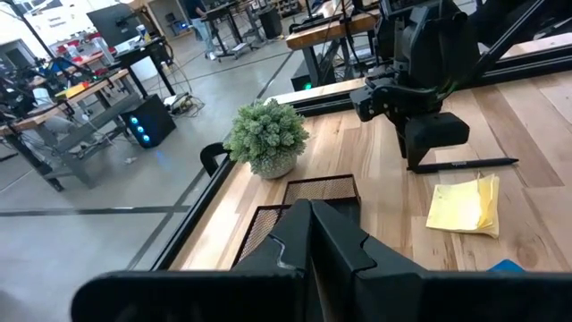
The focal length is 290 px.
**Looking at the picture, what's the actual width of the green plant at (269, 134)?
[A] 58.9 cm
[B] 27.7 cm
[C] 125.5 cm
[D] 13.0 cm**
D

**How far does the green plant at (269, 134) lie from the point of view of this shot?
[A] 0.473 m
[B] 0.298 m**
A

